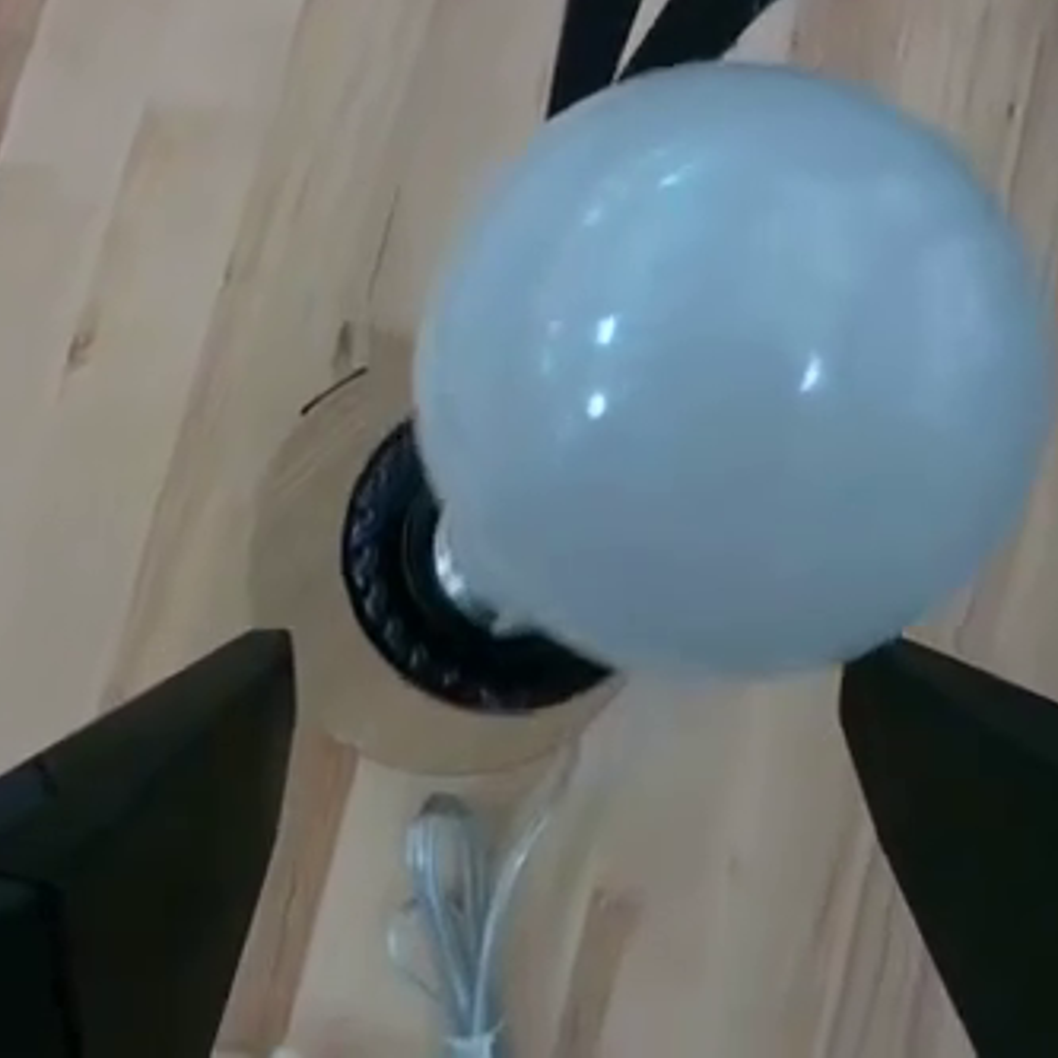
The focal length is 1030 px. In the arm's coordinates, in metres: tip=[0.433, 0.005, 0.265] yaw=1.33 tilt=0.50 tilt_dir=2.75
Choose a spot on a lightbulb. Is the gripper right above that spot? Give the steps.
Lightbulb: pixel (729, 370)
Going straight down, the gripper lands at: (574, 673)
Gap right in the image: about 0.008 m
Gap up in the image: about 0.023 m
Image right, in the arm's axes = (cos(yaw), sin(yaw)) = (cos(1.33), sin(1.33)) = (0.238, 0.971)
Image up, in the arm's axes = (-sin(yaw), cos(yaw)) = (-0.971, 0.238)
Move = gap right * image right + gap up * image up = 0.008 * (0.238, 0.971) + 0.023 * (-0.971, 0.238) = (-0.020, 0.013) m
Target = tip + move = (0.433, 0.005) + (-0.020, 0.013) = (0.413, 0.018) m
Length of the move = sqrt((-0.020)^2 + 0.013^2) = 0.024 m
Lined up (within 0.02 m)? 0.024 >= 0.02, so no
